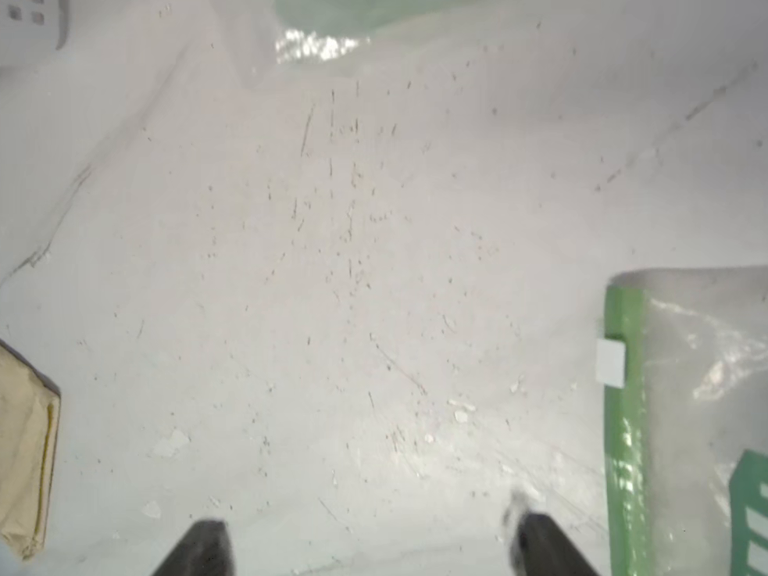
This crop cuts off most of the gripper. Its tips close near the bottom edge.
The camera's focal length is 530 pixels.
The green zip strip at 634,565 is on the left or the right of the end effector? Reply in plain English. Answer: Right, I think.
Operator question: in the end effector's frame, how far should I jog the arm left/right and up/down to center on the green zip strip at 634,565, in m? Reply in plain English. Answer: It's 0.090m to the right and 0.081m down in the gripper's frame.
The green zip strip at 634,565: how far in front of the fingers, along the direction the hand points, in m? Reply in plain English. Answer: 0.052m ahead.
